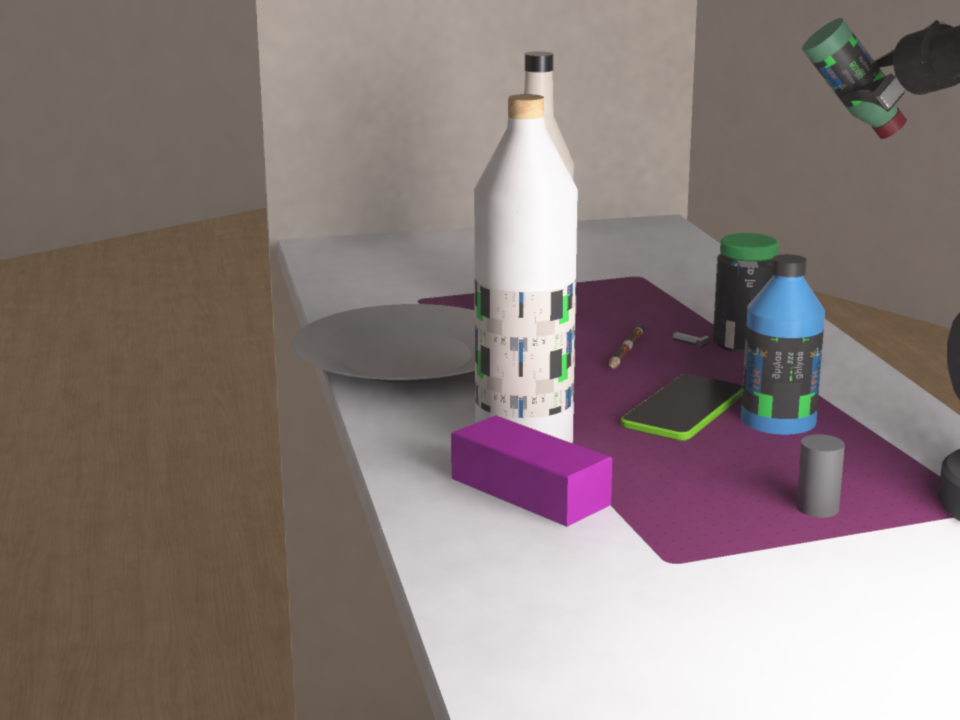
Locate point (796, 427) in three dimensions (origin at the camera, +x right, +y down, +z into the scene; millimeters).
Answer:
(289, 62, 1345)

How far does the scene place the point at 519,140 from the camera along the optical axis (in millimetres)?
1221

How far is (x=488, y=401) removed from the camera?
1290mm

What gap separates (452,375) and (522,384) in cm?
17.6

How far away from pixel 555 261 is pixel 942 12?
294.8 cm

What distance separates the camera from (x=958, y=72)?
1.251m

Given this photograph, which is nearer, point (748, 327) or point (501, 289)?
point (501, 289)

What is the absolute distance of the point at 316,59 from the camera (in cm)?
190.6

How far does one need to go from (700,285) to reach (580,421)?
45.7 centimetres

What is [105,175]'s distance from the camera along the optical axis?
486.5 centimetres

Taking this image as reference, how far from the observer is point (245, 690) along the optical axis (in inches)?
93.55

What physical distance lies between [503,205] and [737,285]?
15.48 inches

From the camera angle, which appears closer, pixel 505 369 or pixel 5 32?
pixel 505 369

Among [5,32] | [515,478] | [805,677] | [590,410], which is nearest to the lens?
[805,677]

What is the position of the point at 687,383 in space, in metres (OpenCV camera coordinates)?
(0.203, 0.023, 1.445)

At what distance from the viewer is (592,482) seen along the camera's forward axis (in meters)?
1.181

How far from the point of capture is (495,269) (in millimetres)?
1242
